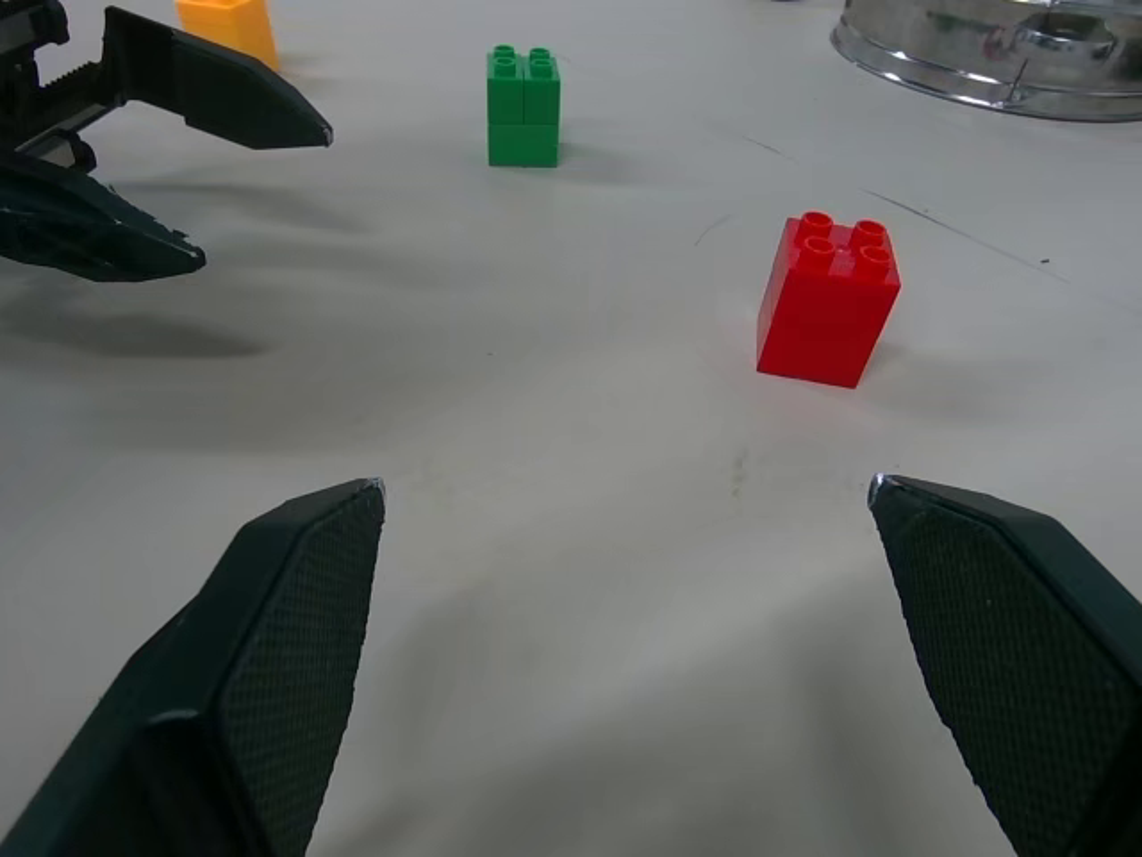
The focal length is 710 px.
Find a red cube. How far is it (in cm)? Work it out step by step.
Pixel: (834, 281)
Opposite edges: (806, 379), (851, 226)
Size in the image = √((851 - 806)² + (379 - 226)²) = 159 px
True size ≈ 4.6 cm
Distance = focal length · true size / size in the image = 710 · 4.6 / 159 = 20.5 cm
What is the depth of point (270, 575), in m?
0.07
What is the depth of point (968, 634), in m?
0.08
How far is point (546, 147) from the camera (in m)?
0.30
